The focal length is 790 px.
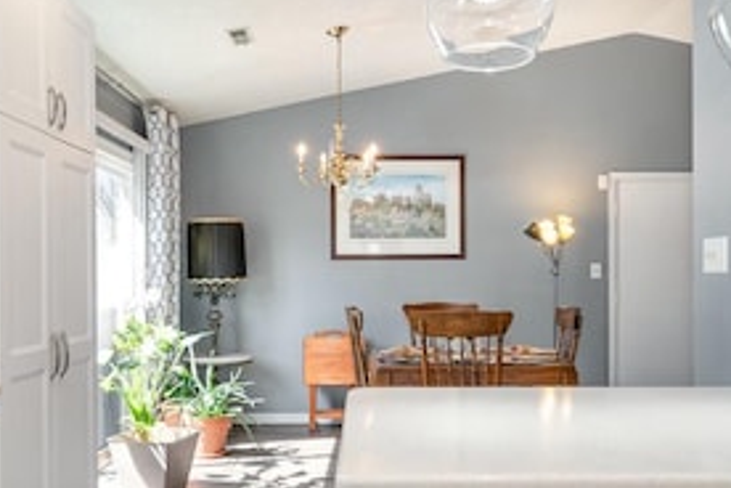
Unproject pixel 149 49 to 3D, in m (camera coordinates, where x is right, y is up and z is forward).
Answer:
(-1.26, 1.13, 4.77)

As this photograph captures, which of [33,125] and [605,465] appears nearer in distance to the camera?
[605,465]

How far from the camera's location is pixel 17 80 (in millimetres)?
2382

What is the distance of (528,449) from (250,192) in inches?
209

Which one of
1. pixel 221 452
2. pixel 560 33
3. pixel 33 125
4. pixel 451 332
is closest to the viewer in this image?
pixel 33 125

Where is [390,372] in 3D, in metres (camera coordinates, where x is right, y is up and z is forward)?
(0.14, -0.70, 4.21)

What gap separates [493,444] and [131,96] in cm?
478

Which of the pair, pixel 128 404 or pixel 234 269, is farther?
pixel 234 269

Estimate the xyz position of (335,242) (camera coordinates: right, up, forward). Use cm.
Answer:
(-24, 0, 638)

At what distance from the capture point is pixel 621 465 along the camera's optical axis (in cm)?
118

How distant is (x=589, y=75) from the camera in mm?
6418

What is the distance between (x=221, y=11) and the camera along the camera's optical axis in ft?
14.4

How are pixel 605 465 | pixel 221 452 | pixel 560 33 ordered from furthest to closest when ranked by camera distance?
1. pixel 560 33
2. pixel 221 452
3. pixel 605 465

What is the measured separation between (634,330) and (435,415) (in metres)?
3.46

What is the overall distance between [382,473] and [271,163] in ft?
17.8

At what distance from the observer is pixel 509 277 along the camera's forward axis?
6298 mm

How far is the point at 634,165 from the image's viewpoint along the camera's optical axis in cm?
637

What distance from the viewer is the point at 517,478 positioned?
112 centimetres

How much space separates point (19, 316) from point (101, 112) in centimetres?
292

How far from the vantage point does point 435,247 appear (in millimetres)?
6343

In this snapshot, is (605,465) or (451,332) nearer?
(605,465)

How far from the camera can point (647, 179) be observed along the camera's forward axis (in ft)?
15.7

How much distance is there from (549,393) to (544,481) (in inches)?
33.9
